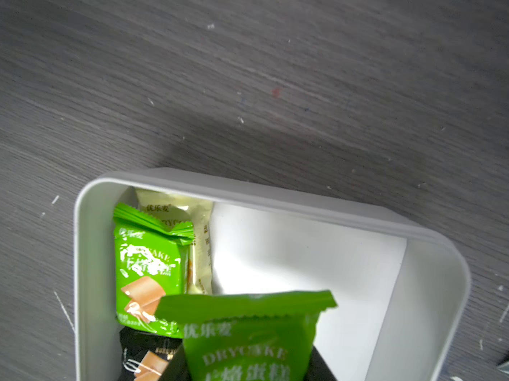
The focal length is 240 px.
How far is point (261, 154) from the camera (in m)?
0.16
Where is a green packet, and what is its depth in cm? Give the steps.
Position in the image: (152, 248)
Opposite edges: (140, 330), (155, 217)
Size in pixels = sqrt((155 - 140)^2 + (330 - 217)^2) = 114 px
True size: about 7.1 cm
Distance from the camera = focal length * true size / size in pixels = 240 * 7.1 / 114 = 14.9 cm
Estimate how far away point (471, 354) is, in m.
0.17
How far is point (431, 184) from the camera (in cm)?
14.6
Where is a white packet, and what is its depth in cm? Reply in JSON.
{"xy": [174, 207], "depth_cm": 14.9}
